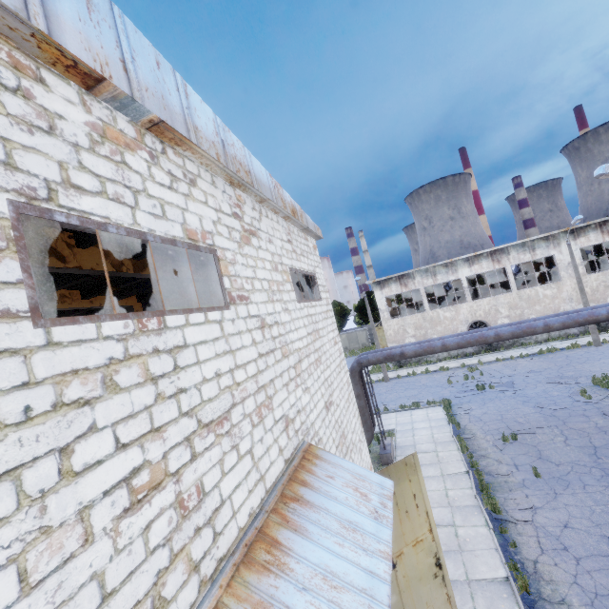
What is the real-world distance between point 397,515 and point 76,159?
843cm

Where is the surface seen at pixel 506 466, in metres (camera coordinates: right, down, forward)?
(8.31, 6.67, 12.52)

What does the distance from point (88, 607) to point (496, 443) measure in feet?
54.6

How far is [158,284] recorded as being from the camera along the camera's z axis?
12742mm

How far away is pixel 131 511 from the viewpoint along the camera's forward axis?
8.84 ft

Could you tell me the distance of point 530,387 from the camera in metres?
19.7

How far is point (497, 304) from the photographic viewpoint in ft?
99.6

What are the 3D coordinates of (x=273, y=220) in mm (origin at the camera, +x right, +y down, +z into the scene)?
(-841, -2290, 8281)

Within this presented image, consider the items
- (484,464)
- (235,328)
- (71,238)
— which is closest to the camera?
(235,328)

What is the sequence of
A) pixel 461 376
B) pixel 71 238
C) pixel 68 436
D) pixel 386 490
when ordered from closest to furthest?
1. pixel 68 436
2. pixel 386 490
3. pixel 71 238
4. pixel 461 376

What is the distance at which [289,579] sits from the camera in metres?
3.59

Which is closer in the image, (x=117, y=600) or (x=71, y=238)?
(x=117, y=600)

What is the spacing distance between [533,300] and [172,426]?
35206mm

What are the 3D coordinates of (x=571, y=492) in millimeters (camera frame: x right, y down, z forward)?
(9087, 6398, 10367)

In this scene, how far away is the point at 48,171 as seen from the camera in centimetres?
274

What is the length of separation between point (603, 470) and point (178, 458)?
15.0 metres

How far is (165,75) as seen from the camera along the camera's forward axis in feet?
14.4

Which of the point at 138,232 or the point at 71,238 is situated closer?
the point at 138,232

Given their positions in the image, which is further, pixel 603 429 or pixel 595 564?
pixel 603 429

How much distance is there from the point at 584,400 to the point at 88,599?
867 inches

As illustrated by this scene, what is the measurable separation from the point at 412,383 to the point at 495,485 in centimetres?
1559

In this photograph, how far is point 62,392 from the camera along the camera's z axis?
2.41 m

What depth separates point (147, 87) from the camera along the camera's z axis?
3.95 meters
